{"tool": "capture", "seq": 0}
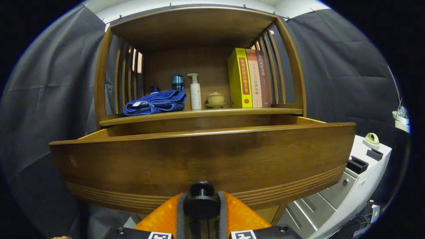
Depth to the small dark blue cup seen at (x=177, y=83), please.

That's 586mm.

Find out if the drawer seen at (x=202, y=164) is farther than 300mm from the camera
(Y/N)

N.

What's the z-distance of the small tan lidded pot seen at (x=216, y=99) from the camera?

The small tan lidded pot seen at (x=216, y=99) sits about 577mm away.

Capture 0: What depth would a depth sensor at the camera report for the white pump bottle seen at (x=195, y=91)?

About 610mm from the camera.

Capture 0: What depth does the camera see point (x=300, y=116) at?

Maybe 301mm.

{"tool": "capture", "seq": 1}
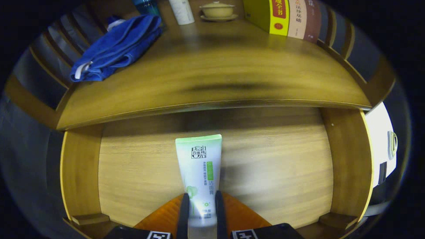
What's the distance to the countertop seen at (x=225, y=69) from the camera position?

Depth: 150mm.

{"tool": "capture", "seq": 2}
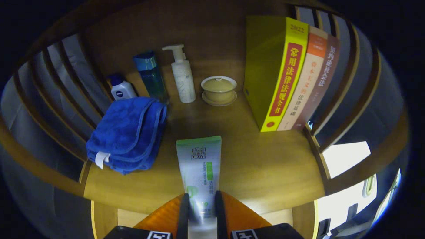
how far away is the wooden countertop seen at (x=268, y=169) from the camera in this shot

Maybe 236mm.

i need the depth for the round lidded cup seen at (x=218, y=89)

It's 328mm away.

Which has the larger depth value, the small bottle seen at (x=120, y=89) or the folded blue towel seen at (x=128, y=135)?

The small bottle is further away.

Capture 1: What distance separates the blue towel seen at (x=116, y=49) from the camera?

Somewhere near 154mm.

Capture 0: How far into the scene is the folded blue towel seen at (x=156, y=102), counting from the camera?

394mm, roughly.

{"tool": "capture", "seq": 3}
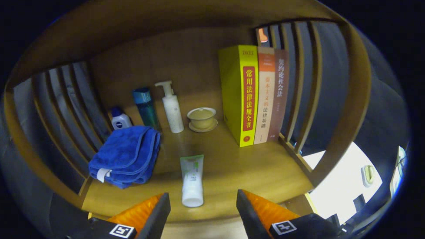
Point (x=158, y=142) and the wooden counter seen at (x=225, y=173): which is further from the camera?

Point (x=158, y=142) lies farther out.

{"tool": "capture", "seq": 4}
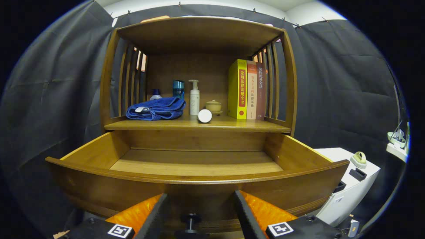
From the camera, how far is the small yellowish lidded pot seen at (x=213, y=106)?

621mm.

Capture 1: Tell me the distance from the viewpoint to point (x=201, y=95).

Looks like 132mm.

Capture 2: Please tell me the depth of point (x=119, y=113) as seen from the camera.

Its depth is about 256mm.

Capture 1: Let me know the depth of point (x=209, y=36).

Somewhere near 205mm.

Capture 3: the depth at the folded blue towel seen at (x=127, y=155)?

Maybe 255mm.

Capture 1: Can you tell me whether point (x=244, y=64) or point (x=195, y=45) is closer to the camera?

It looks like point (x=244, y=64) is nearer.

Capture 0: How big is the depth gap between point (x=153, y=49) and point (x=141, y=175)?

Looks like 459mm.

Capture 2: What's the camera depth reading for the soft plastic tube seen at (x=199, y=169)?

Around 124mm.

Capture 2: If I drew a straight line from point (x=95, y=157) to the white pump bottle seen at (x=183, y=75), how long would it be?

Roughly 287mm.

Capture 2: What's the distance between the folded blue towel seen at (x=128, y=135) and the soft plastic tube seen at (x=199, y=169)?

It's about 176mm.

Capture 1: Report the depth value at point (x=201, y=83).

I'd say 141mm.

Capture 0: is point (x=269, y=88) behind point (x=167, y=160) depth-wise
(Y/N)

Y.

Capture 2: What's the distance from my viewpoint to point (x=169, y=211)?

88mm, roughly.

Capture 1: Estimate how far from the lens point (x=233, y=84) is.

Depth: 136mm.

